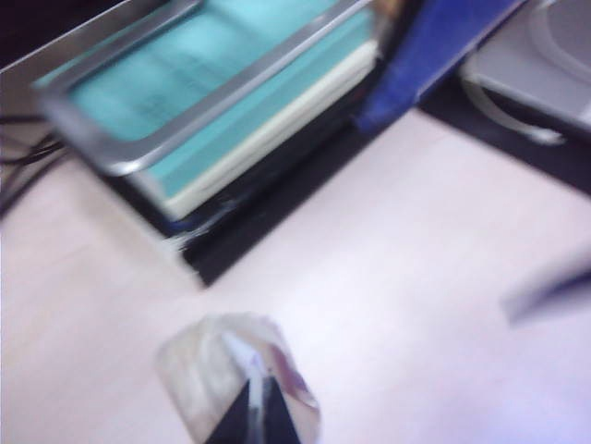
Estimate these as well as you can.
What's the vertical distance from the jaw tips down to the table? 21.9 centimetres.
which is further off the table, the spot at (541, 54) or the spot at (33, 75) The spot at (33, 75).
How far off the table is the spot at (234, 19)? 10.0 centimetres.
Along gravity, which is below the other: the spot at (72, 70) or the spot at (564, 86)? The spot at (564, 86).
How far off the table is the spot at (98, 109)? 9.8 centimetres.
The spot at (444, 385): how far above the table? 0.0 centimetres.
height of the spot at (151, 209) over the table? 5.0 centimetres.
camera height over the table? 31.8 centimetres.
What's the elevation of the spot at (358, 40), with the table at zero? 7.9 centimetres.
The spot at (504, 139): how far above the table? 0.0 centimetres.
